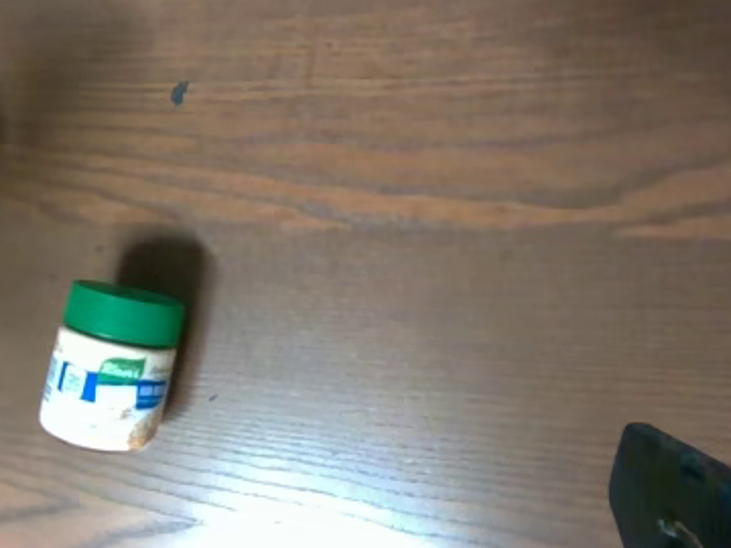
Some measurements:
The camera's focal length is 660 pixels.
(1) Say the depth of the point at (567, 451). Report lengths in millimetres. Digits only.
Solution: 366
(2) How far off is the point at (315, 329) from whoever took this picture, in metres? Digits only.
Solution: 0.385
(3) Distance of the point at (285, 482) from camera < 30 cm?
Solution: No
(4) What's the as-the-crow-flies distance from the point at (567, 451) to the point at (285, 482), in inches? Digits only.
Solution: 6.1
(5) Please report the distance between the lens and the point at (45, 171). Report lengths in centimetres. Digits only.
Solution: 41.2
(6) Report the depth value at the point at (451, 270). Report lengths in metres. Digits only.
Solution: 0.376
